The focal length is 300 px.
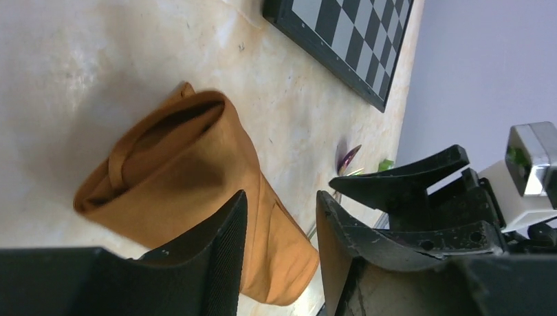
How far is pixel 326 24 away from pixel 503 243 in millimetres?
209

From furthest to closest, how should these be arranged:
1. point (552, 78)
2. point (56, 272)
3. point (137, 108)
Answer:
point (552, 78) → point (137, 108) → point (56, 272)

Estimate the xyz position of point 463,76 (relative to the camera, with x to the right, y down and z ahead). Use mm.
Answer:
(401, -176, 636)

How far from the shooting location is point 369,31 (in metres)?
0.327

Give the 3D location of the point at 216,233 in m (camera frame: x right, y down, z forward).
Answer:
(-0.019, 0.023, 0.090)

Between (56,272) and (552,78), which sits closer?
(56,272)

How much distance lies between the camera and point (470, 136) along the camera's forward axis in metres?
0.671

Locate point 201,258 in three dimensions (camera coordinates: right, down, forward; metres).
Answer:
(-0.018, 0.023, 0.069)

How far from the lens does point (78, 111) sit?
0.422 feet

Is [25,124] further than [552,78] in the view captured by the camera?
No

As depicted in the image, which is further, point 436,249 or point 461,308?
point 436,249

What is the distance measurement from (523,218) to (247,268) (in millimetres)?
209

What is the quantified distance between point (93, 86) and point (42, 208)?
0.186ft

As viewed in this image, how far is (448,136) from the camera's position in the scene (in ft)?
2.290

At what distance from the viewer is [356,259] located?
0.221ft

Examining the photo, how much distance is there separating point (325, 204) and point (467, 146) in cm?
70.3

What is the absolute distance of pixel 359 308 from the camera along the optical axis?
2.52 inches

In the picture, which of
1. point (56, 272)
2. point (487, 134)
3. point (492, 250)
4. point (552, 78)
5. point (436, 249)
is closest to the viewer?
point (56, 272)

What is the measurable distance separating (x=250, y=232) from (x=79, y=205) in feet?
0.409

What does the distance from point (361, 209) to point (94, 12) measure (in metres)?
0.536

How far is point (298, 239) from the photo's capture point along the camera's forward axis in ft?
0.979

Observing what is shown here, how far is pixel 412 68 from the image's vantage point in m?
0.687

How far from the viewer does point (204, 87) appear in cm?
18.3
